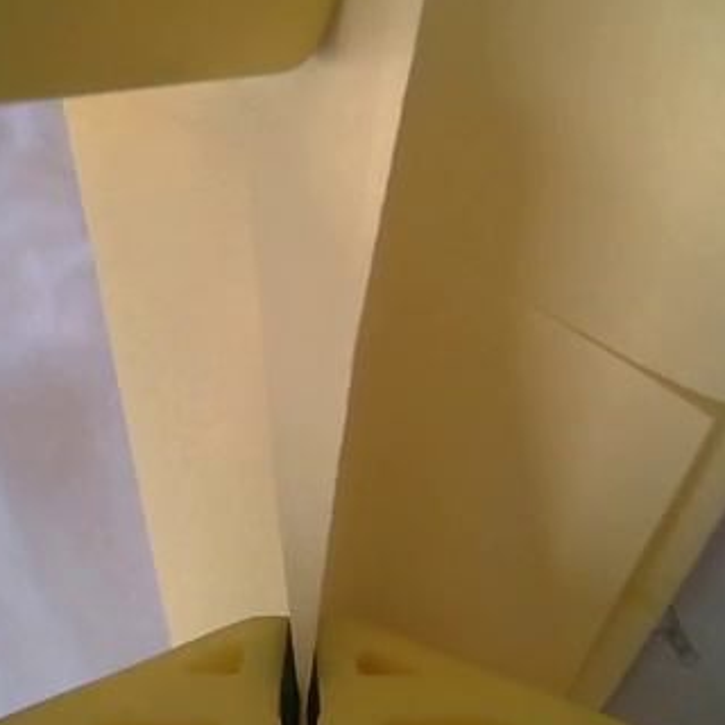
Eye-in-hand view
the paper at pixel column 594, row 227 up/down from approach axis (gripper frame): 2 inches up.
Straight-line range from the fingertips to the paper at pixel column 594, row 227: 2 inches.
